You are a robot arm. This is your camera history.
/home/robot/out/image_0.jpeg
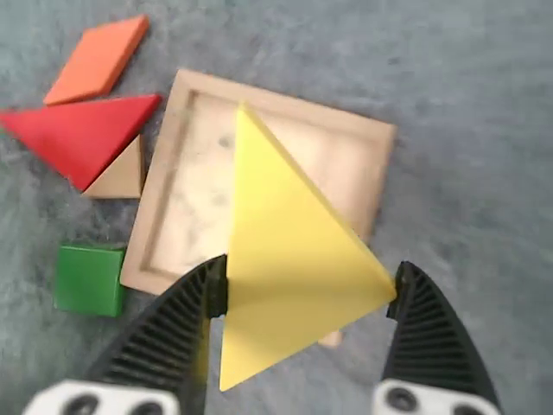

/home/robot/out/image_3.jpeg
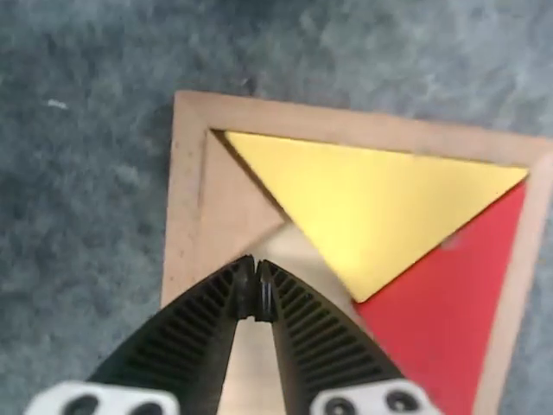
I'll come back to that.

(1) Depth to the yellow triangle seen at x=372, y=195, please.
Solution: 5.0 inches
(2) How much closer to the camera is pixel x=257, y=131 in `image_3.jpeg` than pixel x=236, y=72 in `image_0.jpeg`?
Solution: 4.3 inches
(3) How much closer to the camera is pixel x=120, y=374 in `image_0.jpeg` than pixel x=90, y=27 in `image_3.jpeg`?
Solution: 1.3 inches
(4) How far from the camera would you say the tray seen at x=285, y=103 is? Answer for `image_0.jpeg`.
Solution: 8.7 inches
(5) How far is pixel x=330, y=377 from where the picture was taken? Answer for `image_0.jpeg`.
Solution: 8.5 inches
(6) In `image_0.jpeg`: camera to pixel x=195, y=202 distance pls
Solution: 8.8 inches
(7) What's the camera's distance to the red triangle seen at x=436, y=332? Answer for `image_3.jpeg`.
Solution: 5.5 inches
